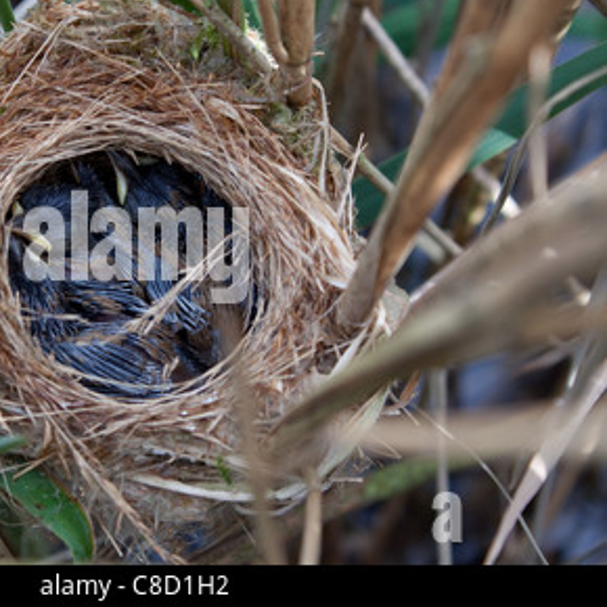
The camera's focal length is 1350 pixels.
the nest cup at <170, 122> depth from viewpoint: 286 mm
